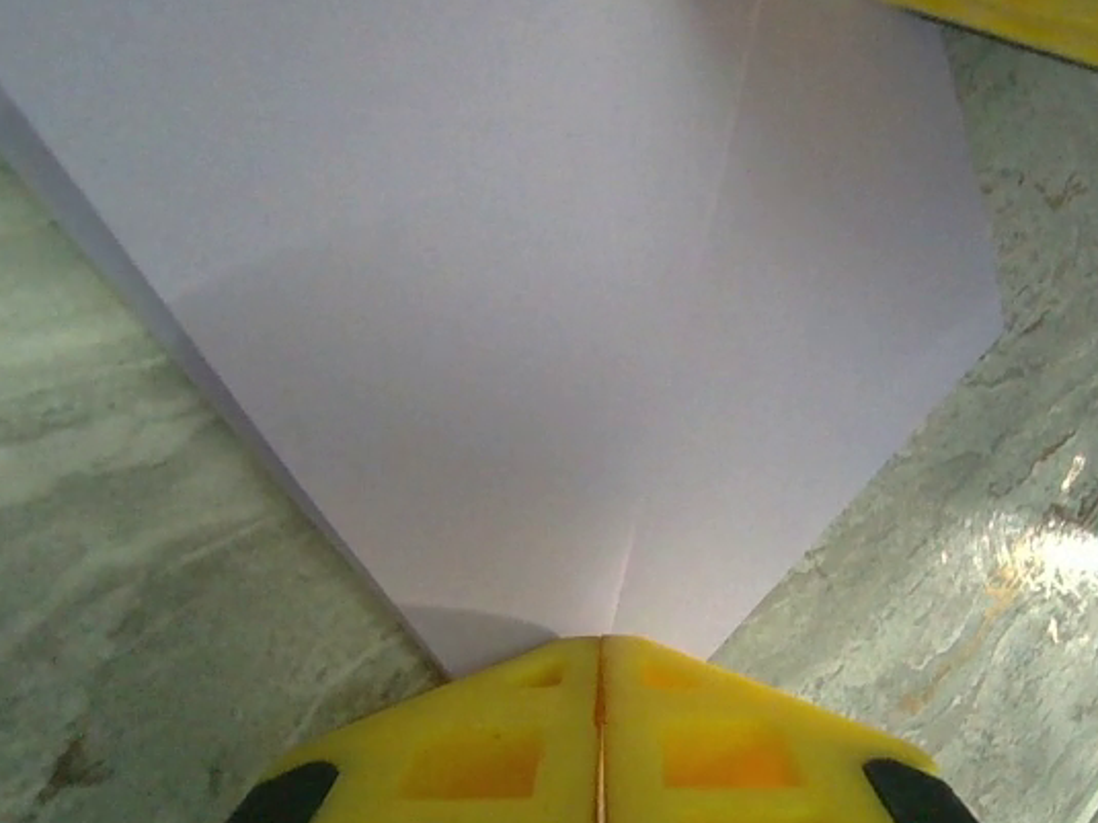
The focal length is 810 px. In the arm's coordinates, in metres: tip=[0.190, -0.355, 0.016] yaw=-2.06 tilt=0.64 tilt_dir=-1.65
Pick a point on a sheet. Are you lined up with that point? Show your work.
Sheet: at (534, 296)
Where the gripper would land if lowered straight down: (584, 672)
Offset right in the image ≈ -0.008 m
Offset up in the image ≈ 0.045 m
Image right, in the arm's axes = (cos(yaw), sin(yaw)) = (cos(-2.06), sin(-2.06)) = (-0.470, -0.883)
Image up, in the arm's axes = (-sin(yaw), cos(yaw)) = (0.883, -0.470)
Move = offset right * image right + offset up * image up = -0.008 * (-0.470, -0.883) + 0.045 * (0.883, -0.470) = (0.043, -0.014) m
New position = tip + move = (0.190, -0.355) + (0.043, -0.014) = (0.233, -0.369) m
Length of the move = sqrt(0.043^2 + (-0.014)^2) = 0.045 m
Lined up (within 0.02 m)? 0.045 >= 0.02, so no
